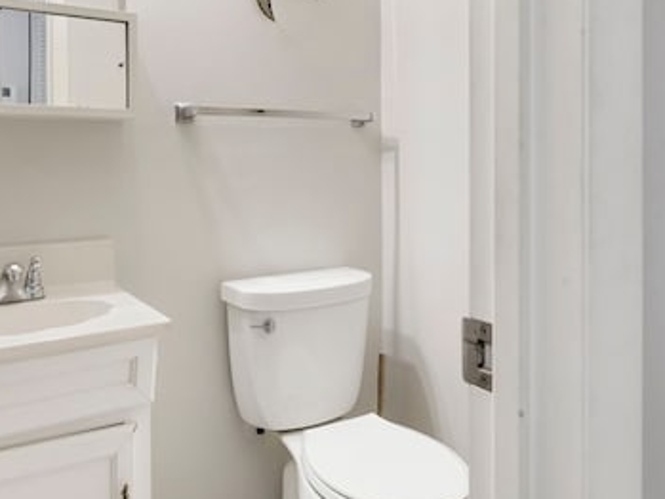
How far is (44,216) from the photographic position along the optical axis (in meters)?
1.42

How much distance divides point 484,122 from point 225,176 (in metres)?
1.19

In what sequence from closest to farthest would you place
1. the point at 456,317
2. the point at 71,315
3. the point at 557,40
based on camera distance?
the point at 557,40 → the point at 71,315 → the point at 456,317

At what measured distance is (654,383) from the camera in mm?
602

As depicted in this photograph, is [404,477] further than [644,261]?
Yes

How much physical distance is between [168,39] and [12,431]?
97 cm

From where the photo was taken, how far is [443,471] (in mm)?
1415

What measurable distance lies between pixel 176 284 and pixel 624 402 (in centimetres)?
126

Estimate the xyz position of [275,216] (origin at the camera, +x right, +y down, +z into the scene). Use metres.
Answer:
(-0.17, -0.10, 1.77)

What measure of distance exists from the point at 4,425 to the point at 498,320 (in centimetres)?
93

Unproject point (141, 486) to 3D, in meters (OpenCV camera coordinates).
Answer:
(-0.38, 0.46, 1.28)

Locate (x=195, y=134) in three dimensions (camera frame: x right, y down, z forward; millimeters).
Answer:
(-367, -309, 1610)

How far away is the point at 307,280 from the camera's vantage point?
1.72 m

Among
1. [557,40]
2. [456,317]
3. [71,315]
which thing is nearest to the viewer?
[557,40]

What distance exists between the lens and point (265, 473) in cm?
185

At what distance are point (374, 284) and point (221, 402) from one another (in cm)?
59

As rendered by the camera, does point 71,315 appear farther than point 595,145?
Yes

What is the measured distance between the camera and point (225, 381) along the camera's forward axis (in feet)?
5.70

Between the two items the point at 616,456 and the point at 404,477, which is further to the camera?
the point at 404,477

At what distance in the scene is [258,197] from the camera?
1733mm

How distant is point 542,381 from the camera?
0.55 metres

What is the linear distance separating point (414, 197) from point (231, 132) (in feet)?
1.91

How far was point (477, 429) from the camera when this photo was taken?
62 centimetres
